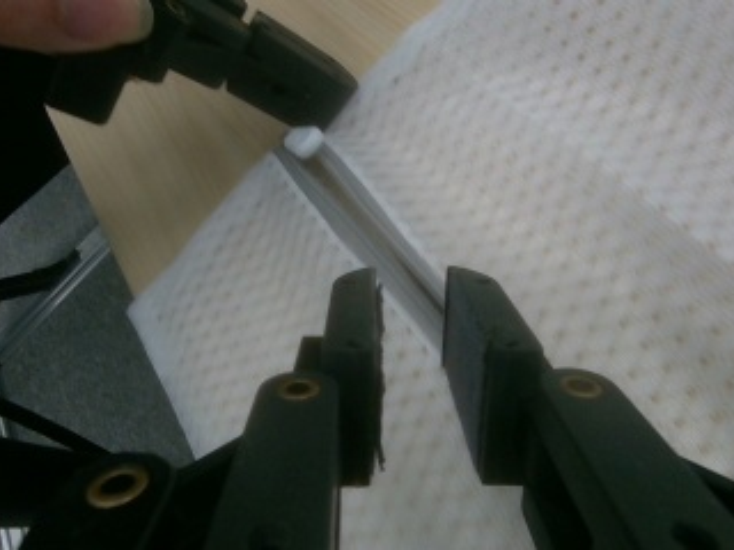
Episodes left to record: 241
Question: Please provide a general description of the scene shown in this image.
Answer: Two black gripper jaws extend from the bottom of the view over a white, dotted, fabric-like material with a grey strip and a small white piece at its end. Another black device is held at the upper left, near the white piece. The material lies on a light wood-coloured surface, and a grey floor is visible at the left.

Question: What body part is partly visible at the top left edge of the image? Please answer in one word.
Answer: Finger

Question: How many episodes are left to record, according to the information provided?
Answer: 241 episodes

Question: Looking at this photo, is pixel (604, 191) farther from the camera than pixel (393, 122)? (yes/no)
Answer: No

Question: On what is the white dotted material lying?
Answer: On a light wood-coloured surface

